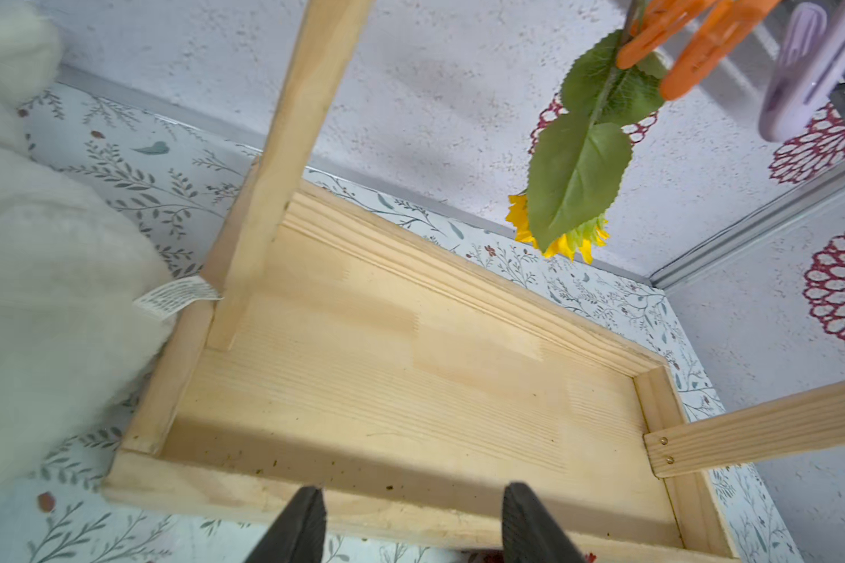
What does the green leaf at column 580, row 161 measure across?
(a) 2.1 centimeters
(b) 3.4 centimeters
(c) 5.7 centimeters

c

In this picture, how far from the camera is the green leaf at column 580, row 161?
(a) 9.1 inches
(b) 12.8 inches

a

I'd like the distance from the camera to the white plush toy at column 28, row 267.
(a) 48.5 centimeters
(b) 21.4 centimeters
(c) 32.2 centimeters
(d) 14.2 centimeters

d

